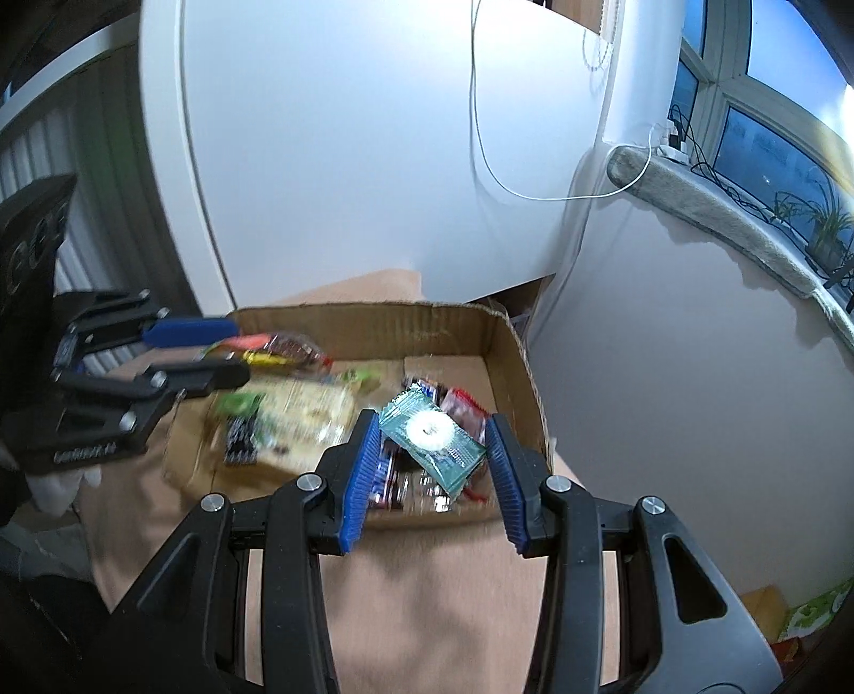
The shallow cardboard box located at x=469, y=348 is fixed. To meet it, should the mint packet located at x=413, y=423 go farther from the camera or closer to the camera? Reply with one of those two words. farther
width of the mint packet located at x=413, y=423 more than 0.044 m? no
